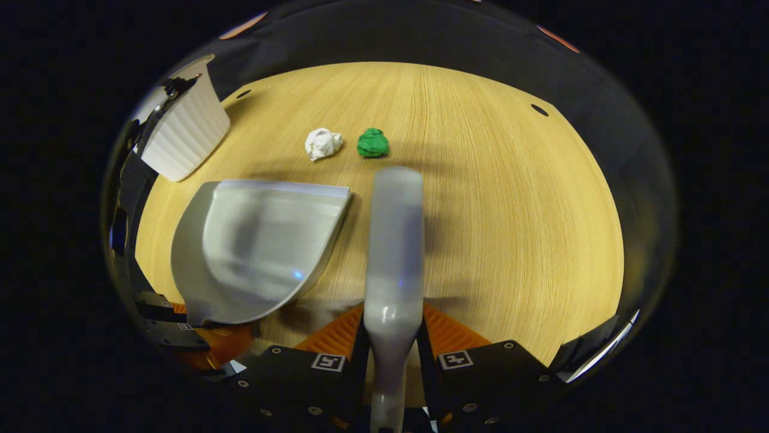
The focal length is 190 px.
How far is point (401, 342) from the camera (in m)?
0.097
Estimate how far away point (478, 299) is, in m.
0.139
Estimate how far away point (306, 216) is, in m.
0.169
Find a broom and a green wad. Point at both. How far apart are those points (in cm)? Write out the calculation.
Broom: at (394, 240), depth ≈ 11.1 cm
Green wad: at (373, 142), depth ≈ 17.7 cm
Offset in the image plane ≈ 10.3 cm
Depth offset = 17.7 - 11.1 = 6.6 cm
Straight-line distance = √(offset in the image plane² + depth offset²) = √(10.3² + 6.6²) = 12.2 cm
